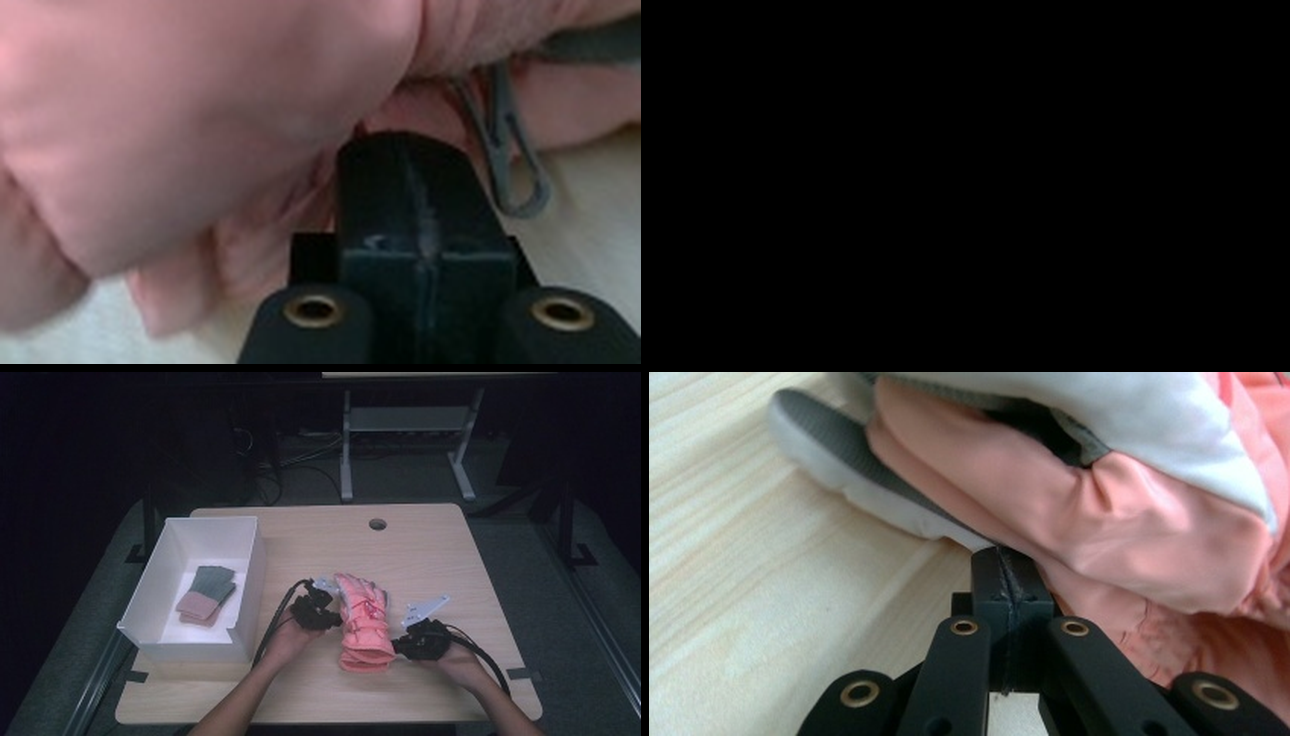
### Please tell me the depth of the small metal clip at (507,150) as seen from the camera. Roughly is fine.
about 0.12 meters

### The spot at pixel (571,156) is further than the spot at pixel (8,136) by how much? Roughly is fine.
about 0.05 meters

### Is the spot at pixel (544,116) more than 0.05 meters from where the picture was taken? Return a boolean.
true

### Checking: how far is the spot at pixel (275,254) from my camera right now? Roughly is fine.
about 0.11 meters

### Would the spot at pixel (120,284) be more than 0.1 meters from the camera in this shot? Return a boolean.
true

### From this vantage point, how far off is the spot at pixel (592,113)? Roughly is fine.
about 0.13 meters

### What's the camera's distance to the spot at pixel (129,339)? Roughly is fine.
about 0.13 meters

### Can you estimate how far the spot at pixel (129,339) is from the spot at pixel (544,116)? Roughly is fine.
about 0.08 meters

